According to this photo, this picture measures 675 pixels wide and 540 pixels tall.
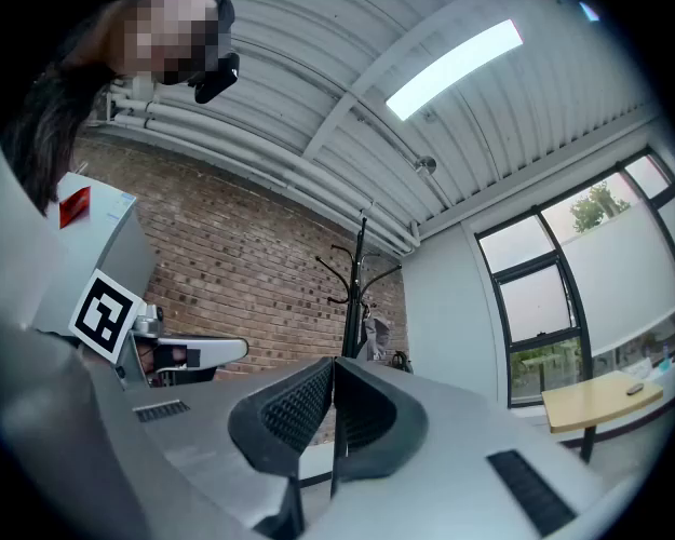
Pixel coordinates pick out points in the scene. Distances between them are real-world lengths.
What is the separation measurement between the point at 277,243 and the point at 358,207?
96.2 cm

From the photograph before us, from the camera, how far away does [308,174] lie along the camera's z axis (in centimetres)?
144.8

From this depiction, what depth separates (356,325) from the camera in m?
0.641

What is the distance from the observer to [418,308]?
80.29 inches

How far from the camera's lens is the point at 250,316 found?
3.288ft

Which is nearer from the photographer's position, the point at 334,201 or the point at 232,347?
the point at 232,347

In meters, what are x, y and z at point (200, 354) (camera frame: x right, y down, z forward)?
(-0.150, 0.092, 0.133)

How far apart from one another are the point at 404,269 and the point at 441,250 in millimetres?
618

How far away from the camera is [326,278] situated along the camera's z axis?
1.521 meters

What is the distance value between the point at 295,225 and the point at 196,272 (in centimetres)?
93.6

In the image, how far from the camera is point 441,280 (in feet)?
6.236

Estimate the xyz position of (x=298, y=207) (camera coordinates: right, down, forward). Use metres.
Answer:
(-0.400, -0.645, 1.606)

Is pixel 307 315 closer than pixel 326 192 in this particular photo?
Yes

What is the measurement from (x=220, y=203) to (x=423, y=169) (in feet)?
5.629

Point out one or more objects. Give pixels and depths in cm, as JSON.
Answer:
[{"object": "stand", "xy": [352, 302], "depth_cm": 68.1}]

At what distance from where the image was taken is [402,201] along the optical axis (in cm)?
196.8

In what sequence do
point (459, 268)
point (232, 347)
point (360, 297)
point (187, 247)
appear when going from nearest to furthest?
point (232, 347), point (360, 297), point (187, 247), point (459, 268)

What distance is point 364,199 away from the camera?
5.174 ft
